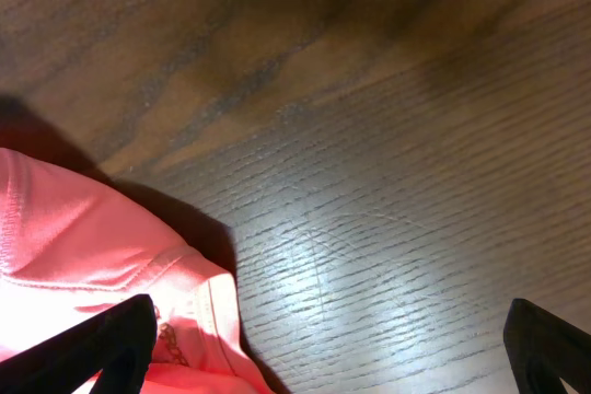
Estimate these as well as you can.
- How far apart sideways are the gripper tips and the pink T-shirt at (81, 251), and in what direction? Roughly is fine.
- 0.10 meters left, roughly.
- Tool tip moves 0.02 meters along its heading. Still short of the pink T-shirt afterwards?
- yes
